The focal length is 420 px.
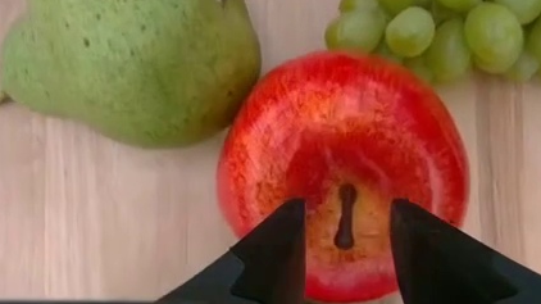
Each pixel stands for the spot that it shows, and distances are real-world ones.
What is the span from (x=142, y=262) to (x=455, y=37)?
15.1 centimetres

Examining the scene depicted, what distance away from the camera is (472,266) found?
66 mm

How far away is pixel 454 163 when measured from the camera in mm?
110

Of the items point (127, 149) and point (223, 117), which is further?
point (127, 149)

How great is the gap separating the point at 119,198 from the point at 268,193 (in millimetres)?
91

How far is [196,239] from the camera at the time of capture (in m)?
0.178

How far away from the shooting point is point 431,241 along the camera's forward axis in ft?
0.252

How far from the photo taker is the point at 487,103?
17.9cm

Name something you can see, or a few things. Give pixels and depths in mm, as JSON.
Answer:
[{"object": "red apple", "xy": [342, 172], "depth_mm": 109}]

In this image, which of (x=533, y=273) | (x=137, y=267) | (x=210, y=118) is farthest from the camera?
(x=137, y=267)

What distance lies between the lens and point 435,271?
0.074 metres

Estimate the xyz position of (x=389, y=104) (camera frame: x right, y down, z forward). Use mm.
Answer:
(31, -12, 106)

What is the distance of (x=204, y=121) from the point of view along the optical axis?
0.135 meters

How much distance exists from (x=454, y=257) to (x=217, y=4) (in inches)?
3.84

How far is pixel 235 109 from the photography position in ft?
0.465

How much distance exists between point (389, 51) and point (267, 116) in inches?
2.36

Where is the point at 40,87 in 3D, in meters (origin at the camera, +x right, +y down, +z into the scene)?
(-0.074, -0.021, 0.142)

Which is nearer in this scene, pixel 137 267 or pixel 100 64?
pixel 100 64
